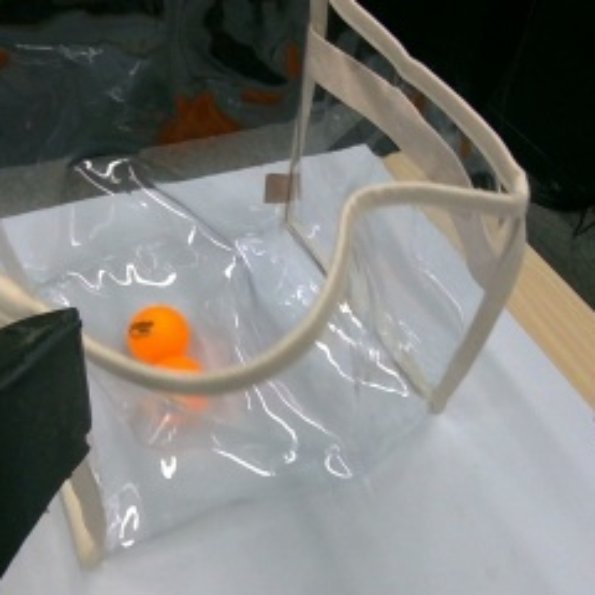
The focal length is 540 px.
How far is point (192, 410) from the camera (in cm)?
34.8
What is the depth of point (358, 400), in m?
0.368
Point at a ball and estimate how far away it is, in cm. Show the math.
Location: (157, 335)
Edge pixels: (127, 334), (189, 334)
Size in the image = 189 - 127 = 62 px
True size ≈ 3.9 cm
Distance = focal length × true size / size in the image = 540 × 3.9 / 62 = 34.0 cm
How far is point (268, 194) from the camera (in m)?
0.436
